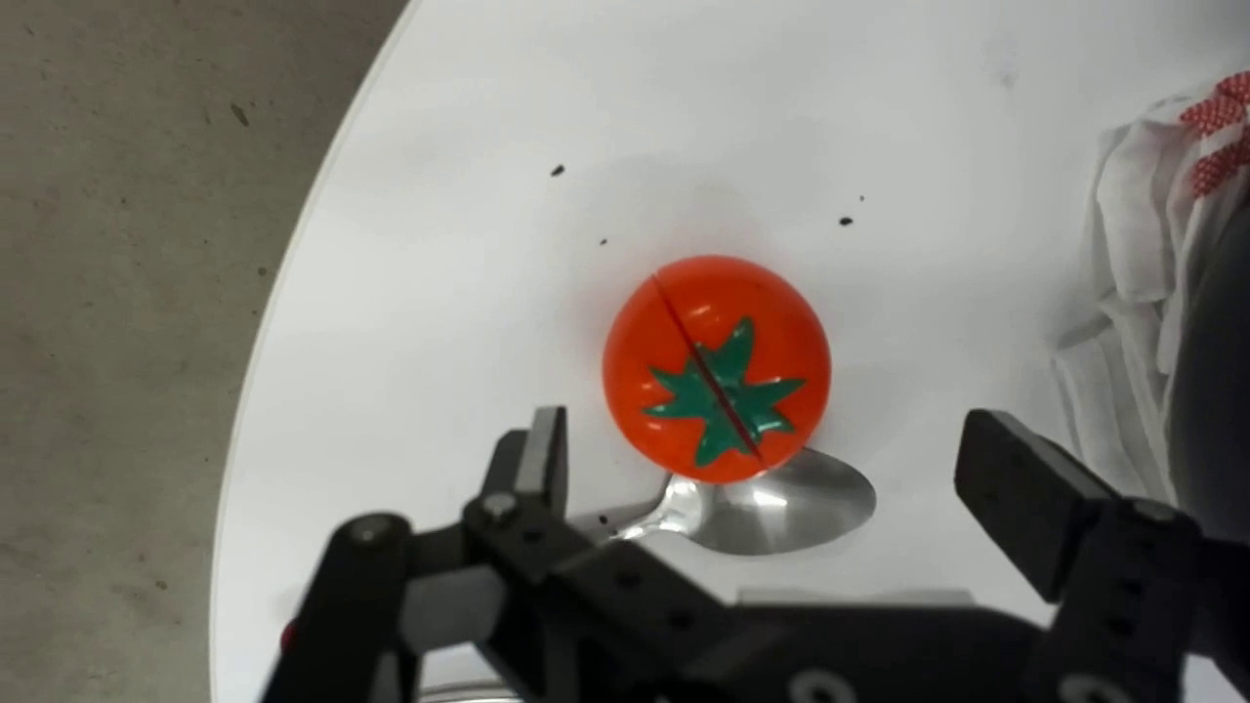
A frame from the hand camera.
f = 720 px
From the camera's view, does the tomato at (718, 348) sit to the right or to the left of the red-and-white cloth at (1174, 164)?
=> left
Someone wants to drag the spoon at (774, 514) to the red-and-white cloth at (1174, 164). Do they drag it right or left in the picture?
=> right
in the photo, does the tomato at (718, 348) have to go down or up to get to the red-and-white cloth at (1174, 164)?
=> up
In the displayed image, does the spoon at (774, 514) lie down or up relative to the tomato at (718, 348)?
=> down
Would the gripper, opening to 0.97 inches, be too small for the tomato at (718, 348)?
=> yes
